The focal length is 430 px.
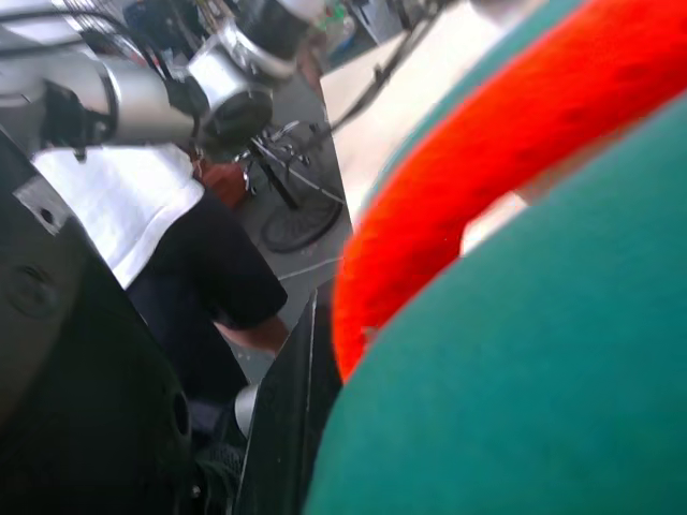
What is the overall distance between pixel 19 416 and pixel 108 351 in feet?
0.174

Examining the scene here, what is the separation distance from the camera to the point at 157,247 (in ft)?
2.207

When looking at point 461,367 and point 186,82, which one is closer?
point 461,367

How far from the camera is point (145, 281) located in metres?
0.656

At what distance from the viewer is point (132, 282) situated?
25.25 inches

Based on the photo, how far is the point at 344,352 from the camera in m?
0.069

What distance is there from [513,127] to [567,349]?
3.5 cm

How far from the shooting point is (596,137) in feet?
0.200

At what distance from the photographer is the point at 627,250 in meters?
0.046

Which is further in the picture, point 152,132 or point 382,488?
point 152,132

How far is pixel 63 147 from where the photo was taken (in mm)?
297

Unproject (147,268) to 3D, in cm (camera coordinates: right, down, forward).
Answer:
(-29.9, 1.8, 66.3)

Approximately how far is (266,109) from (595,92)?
0.347 meters

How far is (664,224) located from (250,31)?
36.2 cm

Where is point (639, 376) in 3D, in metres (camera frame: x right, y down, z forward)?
(0.030, 0.012, 0.042)

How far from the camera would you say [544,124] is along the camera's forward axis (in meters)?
0.062

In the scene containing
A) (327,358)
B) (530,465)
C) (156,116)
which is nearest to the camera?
(530,465)

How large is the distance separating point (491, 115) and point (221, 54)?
0.344 metres

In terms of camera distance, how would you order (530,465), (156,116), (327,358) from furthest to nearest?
(156,116)
(327,358)
(530,465)

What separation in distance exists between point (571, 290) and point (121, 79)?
0.350m

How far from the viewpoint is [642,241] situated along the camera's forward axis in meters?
0.046

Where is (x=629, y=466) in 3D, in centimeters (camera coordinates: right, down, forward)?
(2.8, 2.0, 4.0)
